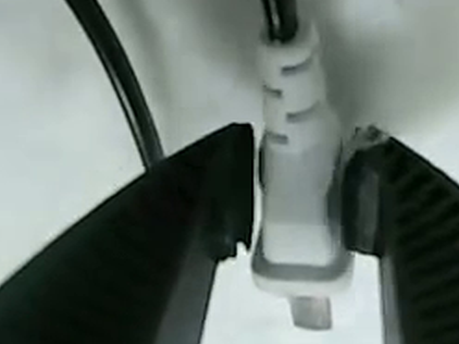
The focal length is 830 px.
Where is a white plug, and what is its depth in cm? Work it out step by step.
Location: (302, 261)
Endpoints: (261, 177), (339, 177)
Apparent span = 339 - 261 = 78 px
Real span ≈ 1.1 cm
Distance = focal length × real span / apparent span = 830 × 1.1 / 78 = 11.7 cm
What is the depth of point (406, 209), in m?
0.109
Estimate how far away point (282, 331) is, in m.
0.164
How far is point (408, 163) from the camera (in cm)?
11.9
